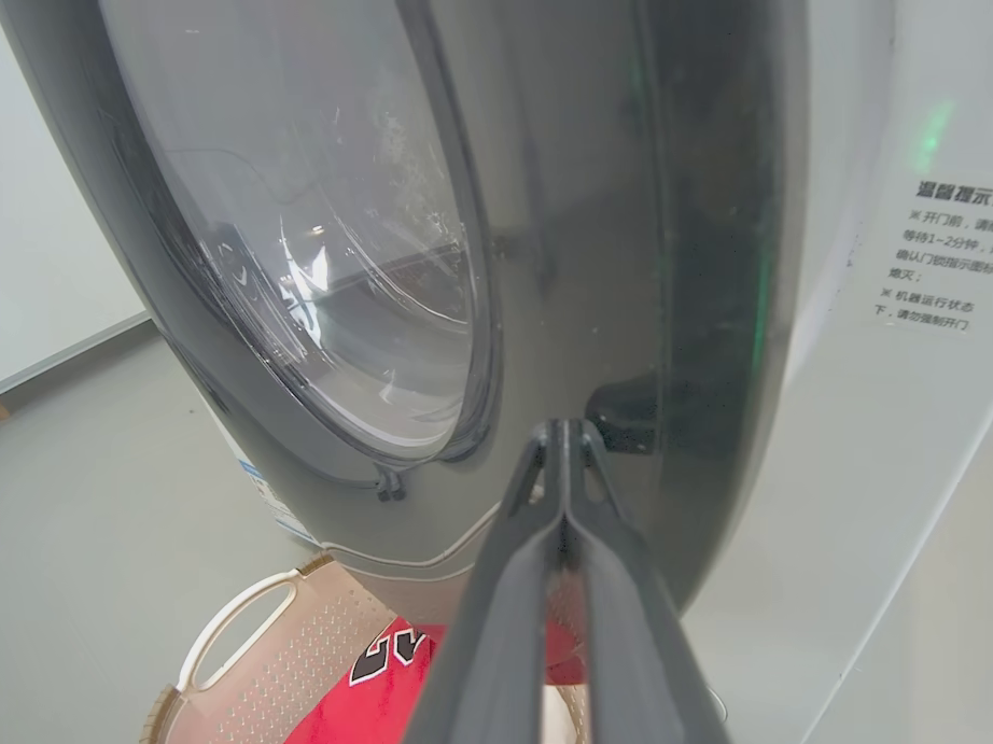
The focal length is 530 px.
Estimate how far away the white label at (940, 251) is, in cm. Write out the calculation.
True size ~ 4.9 cm
Endpoints: (930, 330), (950, 173)
Apparent size = sqrt((950 - 930)**2 + (330 - 173)**2) = 158 px
Distance from the camera = focal length * true size / apparent size = 530 * 4.9 / 158 = 16.4 cm
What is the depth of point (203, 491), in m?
0.741
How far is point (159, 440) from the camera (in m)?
0.847
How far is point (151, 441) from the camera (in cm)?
84.4
